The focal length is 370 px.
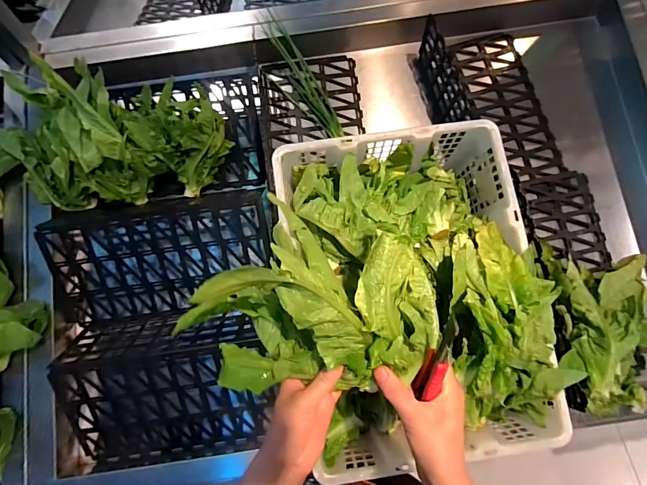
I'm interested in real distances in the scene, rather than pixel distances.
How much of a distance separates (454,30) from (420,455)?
83.8 centimetres

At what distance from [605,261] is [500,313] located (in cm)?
35.2

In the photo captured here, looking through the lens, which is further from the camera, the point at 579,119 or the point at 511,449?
the point at 579,119

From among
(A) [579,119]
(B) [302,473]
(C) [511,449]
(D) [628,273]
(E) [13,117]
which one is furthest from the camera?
(A) [579,119]

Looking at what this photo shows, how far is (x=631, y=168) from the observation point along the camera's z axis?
0.731 m

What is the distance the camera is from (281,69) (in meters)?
0.767

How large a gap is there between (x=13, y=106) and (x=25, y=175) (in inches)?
6.14

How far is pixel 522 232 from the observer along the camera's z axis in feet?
1.742

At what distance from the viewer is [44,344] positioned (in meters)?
0.621

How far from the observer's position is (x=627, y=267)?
2.123 ft

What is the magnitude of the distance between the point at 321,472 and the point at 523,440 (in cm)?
27.0

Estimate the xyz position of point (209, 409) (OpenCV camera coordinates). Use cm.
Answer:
(-19.4, 28.4, 63.6)

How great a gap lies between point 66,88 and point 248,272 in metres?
0.474

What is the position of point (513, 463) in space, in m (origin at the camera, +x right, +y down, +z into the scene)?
(0.672, 0.783, 1.329)

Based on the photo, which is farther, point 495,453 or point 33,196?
point 33,196

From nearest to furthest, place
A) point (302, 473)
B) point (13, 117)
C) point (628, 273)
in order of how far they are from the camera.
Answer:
point (302, 473) → point (628, 273) → point (13, 117)

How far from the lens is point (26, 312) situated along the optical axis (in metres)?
0.605

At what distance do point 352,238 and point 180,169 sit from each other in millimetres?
341

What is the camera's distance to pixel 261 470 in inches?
14.05

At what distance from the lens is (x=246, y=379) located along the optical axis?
14.07 inches

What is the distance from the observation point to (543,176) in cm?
70.9

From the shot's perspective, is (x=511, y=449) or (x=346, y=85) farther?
(x=346, y=85)

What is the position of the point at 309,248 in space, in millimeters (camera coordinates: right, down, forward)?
(-14, 6, 370)
